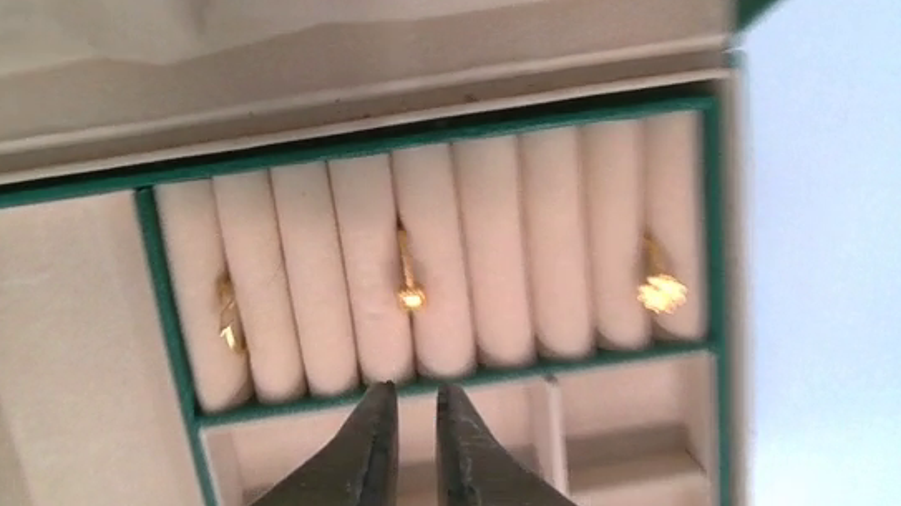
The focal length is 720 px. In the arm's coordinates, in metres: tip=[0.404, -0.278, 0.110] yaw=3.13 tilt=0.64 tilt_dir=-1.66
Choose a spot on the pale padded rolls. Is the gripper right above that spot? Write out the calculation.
Pale padded rolls: at (299, 279)
Where the gripper would land: (407, 337)
Error right in the image ≈ -0.028 m
Error up in the image ≈ 0.017 m
Image right, in the arm's axes = (cos(yaw), sin(yaw)) = (cos(3.13), sin(3.13)) = (-1.000, 0.012)
Image up, in the arm's axes = (-sin(yaw), cos(yaw)) = (-0.012, -1.000)
Move = error right × image right + error up × image up = -0.028 × (-1.000, 0.012) + 0.017 × (-0.012, -1.000) = (0.028, -0.017) m
New position = tip + move = (0.404, -0.278) + (0.028, -0.017) = (0.432, -0.295) m
Distance to move = √(0.028² + (-0.017)²) = 0.033 m
Lined up (within 0.02 m)? 0.033 ≥ 0.02, so no
